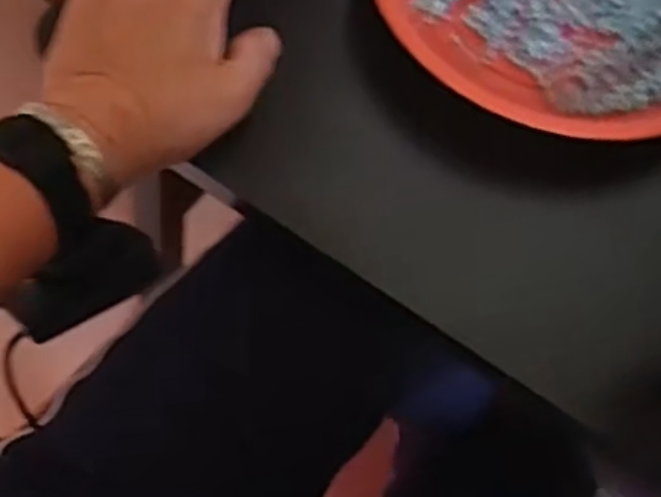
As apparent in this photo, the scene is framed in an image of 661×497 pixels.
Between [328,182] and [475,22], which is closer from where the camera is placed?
[475,22]

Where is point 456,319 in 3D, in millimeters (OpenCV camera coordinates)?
(70, 41, 505)

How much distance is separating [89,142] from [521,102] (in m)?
0.211

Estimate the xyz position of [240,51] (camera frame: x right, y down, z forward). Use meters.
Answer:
(-0.043, -0.091, 0.404)

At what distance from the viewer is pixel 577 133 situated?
42.7cm

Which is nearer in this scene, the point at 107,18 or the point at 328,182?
the point at 107,18

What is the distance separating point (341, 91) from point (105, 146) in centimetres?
18.9

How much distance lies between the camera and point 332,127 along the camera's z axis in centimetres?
52.1

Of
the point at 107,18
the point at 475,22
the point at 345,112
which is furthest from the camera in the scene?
the point at 345,112

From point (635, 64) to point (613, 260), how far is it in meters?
0.099

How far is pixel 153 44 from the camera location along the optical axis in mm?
380

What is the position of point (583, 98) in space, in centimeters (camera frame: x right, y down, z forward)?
(12.1, -7.3, 44.3)

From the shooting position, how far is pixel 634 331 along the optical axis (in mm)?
422

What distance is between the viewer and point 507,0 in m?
0.465

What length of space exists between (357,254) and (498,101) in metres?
0.140

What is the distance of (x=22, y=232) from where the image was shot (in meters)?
0.331

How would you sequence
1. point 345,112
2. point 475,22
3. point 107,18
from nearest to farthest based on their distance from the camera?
1. point 107,18
2. point 475,22
3. point 345,112

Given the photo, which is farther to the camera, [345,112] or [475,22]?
[345,112]

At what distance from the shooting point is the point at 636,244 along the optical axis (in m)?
0.435

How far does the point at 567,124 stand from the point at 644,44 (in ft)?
0.219

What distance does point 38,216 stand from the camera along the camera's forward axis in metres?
0.336

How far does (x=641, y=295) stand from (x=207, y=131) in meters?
0.217

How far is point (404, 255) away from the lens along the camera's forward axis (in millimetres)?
517
